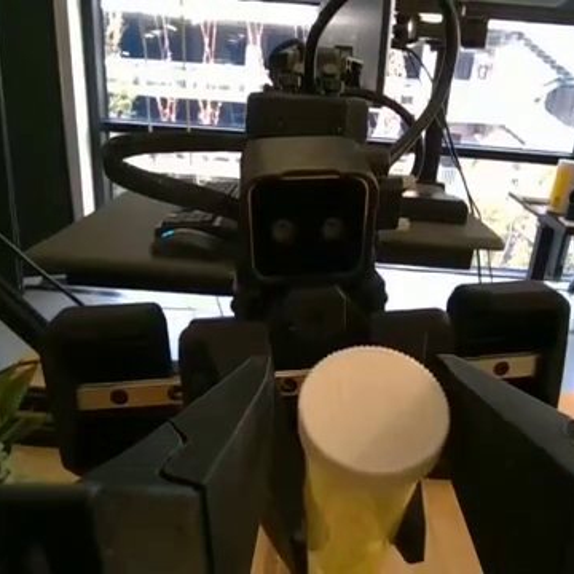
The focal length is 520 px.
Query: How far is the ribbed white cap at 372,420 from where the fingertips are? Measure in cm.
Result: 2.5
